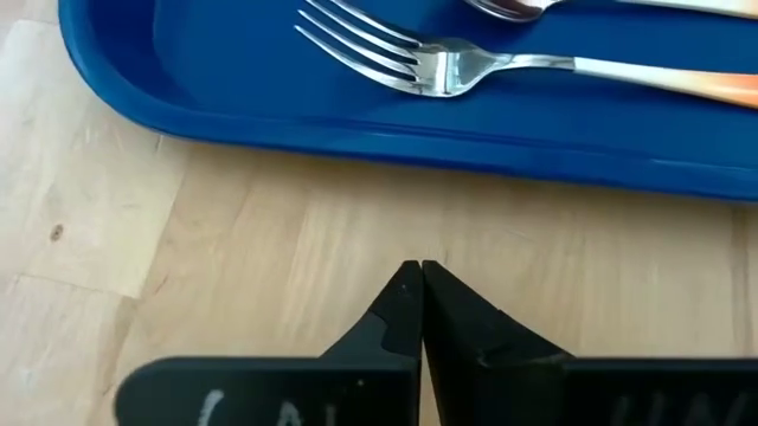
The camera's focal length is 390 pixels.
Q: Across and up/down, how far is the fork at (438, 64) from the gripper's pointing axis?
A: right 1.0 centimetres and up 6.0 centimetres
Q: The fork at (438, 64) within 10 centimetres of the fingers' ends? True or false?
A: true
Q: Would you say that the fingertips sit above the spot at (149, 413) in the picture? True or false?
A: true
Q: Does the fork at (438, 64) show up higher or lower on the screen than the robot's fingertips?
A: higher
